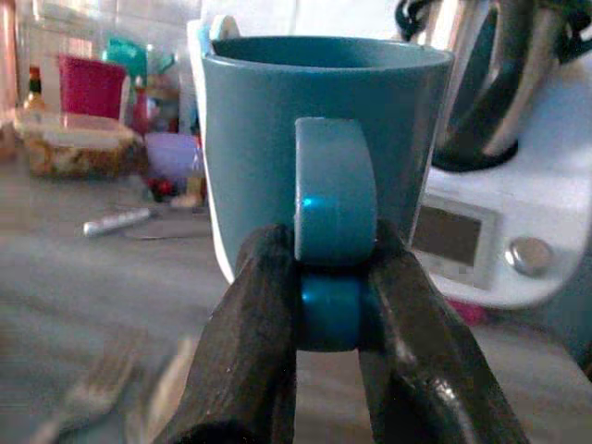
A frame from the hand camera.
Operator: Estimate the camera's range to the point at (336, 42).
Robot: The point at (336, 42) sits about 15.8 cm away.
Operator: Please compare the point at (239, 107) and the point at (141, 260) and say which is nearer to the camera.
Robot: The closer one is the point at (239, 107).
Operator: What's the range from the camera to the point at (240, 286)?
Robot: It's about 6.9 cm away.
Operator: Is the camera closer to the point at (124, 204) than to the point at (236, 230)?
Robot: Nope
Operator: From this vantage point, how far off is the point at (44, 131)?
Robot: Roughly 47.2 cm from the viewpoint.
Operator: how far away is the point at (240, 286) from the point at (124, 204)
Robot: I get 45.2 cm.
